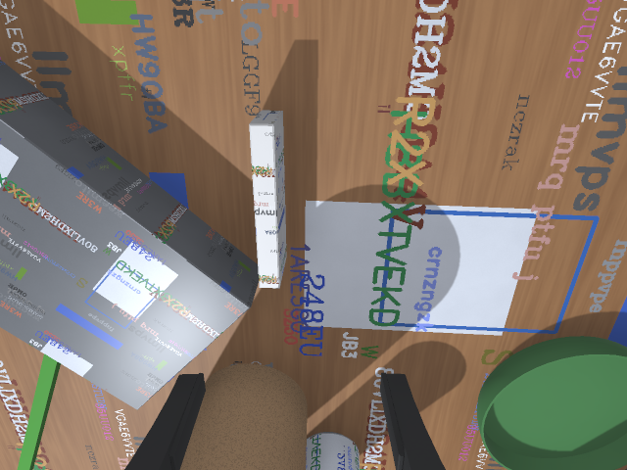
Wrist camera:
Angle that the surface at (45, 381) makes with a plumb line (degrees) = 89
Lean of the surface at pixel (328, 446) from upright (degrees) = 0
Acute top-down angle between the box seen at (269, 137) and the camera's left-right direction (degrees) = 90
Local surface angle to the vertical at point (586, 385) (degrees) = 90
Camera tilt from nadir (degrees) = 27
